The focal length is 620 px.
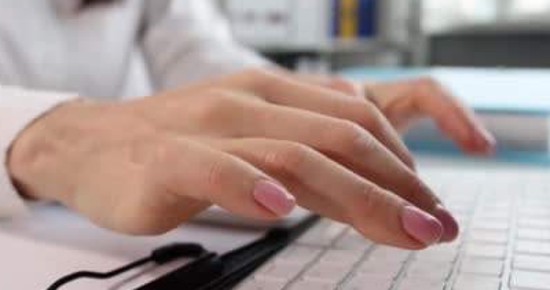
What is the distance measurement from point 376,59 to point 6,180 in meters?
1.83

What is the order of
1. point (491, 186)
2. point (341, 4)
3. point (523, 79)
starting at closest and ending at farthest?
point (491, 186) < point (523, 79) < point (341, 4)

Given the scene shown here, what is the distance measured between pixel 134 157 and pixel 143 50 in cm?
63

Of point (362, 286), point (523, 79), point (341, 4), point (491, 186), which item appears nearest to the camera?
point (362, 286)

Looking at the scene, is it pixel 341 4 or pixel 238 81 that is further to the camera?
pixel 341 4

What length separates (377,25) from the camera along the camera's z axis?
203 centimetres

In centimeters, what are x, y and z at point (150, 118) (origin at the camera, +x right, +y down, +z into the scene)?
(-7, -2, 37)

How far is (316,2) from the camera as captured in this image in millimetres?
1816

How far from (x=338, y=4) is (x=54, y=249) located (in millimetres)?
1658

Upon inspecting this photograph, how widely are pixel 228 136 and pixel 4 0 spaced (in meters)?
0.55

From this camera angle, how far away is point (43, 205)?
1.56 feet

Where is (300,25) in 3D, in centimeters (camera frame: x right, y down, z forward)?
(7, -35, 180)

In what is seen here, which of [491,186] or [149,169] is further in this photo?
[491,186]

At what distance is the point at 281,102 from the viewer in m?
0.37

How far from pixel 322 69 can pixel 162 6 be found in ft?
3.19

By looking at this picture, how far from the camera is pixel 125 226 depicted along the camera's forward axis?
0.34m

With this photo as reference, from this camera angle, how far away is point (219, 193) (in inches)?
11.4

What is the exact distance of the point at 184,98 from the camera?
36 centimetres

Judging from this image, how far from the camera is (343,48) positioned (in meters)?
1.94

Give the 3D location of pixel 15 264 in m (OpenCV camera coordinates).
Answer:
(-0.14, 0.06, 0.33)

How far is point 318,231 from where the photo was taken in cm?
39

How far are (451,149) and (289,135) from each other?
0.45 metres

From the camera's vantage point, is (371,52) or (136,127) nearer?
(136,127)
